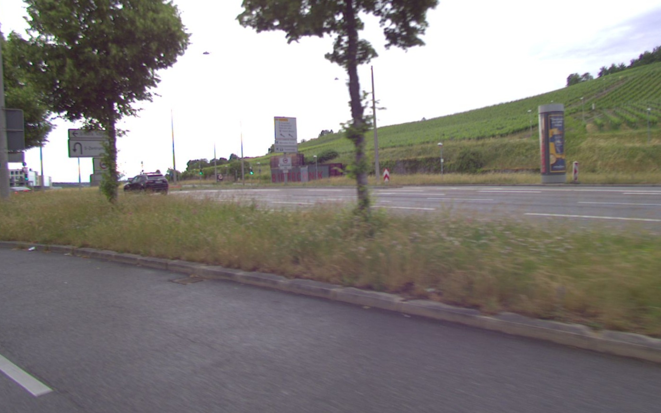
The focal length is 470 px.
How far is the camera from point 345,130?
8567 millimetres

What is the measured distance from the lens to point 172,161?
71135 millimetres

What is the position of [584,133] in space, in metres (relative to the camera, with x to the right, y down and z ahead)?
(19.48, -5.42, 35.84)

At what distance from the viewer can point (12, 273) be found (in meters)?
9.05

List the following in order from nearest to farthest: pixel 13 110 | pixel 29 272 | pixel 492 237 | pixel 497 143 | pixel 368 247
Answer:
pixel 492 237
pixel 368 247
pixel 29 272
pixel 13 110
pixel 497 143

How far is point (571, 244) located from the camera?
19.4ft

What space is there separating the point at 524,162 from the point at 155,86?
46573mm

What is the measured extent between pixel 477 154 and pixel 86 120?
49.4 metres

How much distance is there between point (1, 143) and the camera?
20630mm

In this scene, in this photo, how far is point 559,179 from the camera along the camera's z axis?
28.7 m

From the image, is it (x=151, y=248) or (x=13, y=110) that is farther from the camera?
(x=13, y=110)

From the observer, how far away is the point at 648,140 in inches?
2046

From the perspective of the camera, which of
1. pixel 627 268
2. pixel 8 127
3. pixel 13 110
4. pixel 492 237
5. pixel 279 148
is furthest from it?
pixel 279 148

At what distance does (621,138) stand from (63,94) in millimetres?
58589

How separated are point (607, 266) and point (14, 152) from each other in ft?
77.9

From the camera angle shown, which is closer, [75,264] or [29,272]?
[29,272]

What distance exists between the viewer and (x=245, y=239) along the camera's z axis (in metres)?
9.08

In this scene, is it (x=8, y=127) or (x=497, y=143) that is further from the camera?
(x=497, y=143)

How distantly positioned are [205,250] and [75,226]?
6.44 meters

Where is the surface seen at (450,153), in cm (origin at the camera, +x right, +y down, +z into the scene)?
(1644, -702, 6449)

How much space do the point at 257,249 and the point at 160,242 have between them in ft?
11.3

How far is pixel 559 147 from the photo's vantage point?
28679 millimetres

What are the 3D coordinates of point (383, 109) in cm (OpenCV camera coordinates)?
(96, -171, 851)
